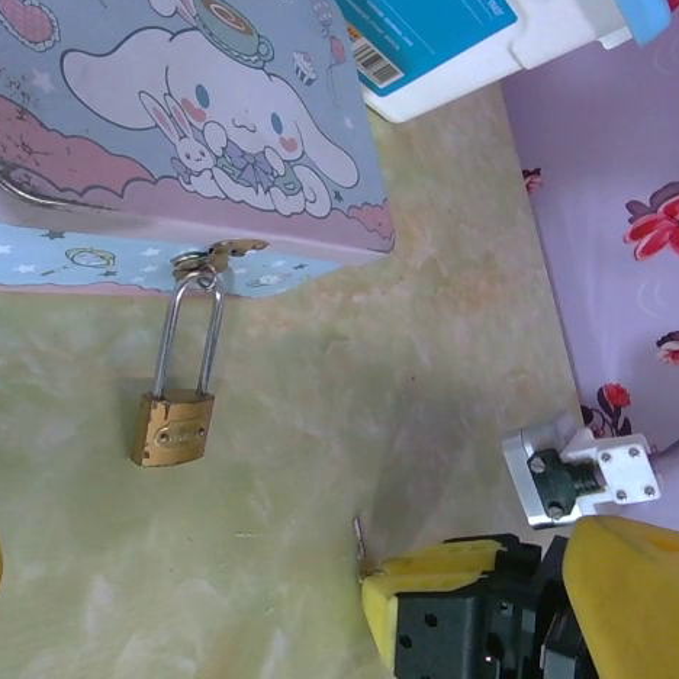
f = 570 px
**Question:** What's the z-distance of the small brass padlock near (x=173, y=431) from the camera (cm)?
**Answer:** 20.9

**Question:** Would you need to slide right to line up with the small brass padlock? (Y/N)
**Answer:** N.

